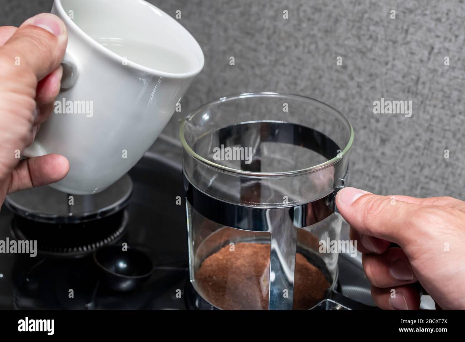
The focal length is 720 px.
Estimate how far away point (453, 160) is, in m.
0.489
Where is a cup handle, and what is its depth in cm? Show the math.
Position in the image: (65, 84)
Edge pixels: (31, 157), (74, 59)
Apparent span = sqrt((74 - 31)**2 + (157 - 59)**2) = 107 px
True span ~ 5.9 cm
Distance = focal length * true span / apparent span = 720 * 5.9 / 107 = 39.7 cm
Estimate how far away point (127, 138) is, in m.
0.417
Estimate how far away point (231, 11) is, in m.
0.566
